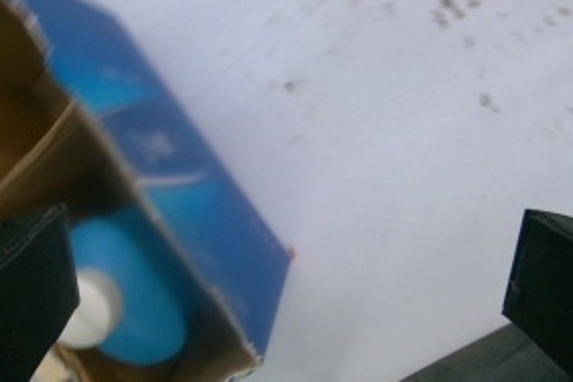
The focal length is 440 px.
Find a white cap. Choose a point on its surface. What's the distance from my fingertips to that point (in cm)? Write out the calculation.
Where the fingertips would meet: at (283, 234), depth ≈ 11.4 cm
White cap: at (94, 320), depth ≈ 19.5 cm
Ahead = object depth − fingertip depth = 19.5 − 11.4 = 8.1 cm
Right of the fingertips ≈ -7.7 cm
Down from the fingertips ≈ 4.3 cm
Distance = √(ahead² + right² + down²) = √(8.1² + (-7.7)² + 4.3²) = 12.0 cm
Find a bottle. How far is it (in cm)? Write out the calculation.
Pixel: (131, 317)
Edges: (124, 361), (138, 210)
Span in the image = √((138 − 124)² + (361 − 210)²) = 152 px
Actual span ≈ 7.8 cm
Distance from the camera = focal length × actual span ÷ span in the image = 440 × 7.8 ÷ 152 = 22.6 cm
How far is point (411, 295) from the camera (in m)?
0.361
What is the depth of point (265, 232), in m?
0.349
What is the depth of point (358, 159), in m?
0.345
